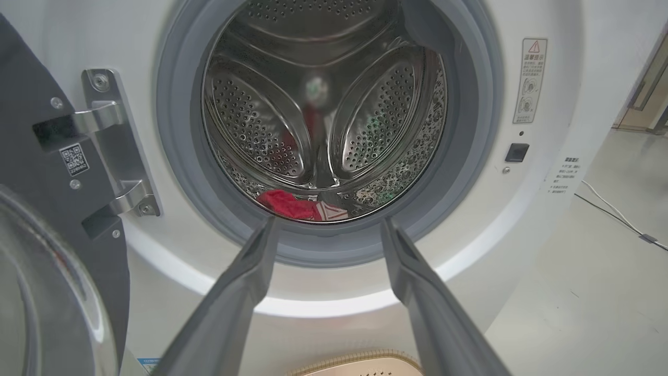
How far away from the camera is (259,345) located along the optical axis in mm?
370

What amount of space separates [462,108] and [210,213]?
282 millimetres

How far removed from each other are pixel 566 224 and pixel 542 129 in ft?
3.48

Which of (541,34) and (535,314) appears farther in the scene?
(535,314)

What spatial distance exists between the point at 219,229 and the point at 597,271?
1.13m

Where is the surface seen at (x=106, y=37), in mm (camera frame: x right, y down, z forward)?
(-170, -125, 178)

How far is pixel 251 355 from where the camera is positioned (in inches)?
14.90

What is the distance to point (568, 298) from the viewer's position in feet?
2.28

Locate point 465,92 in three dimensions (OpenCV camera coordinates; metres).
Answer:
(0.127, -0.109, 0.243)

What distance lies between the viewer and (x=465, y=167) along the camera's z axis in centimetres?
27.4

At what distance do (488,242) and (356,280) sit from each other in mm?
178

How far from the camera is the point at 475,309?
1.312 feet

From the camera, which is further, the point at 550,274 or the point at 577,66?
the point at 550,274

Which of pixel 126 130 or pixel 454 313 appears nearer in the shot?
pixel 454 313

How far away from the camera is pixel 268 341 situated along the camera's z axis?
367 millimetres

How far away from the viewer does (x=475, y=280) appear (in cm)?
35.7

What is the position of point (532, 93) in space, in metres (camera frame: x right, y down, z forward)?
(0.192, -0.108, 0.240)

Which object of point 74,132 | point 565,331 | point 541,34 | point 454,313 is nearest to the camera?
point 454,313

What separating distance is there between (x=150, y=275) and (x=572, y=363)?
0.83 m

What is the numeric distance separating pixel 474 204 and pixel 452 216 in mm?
29

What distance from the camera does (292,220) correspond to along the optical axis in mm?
357

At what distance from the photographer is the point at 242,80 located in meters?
0.54

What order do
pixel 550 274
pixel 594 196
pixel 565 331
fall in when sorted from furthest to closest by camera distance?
pixel 594 196 > pixel 550 274 > pixel 565 331
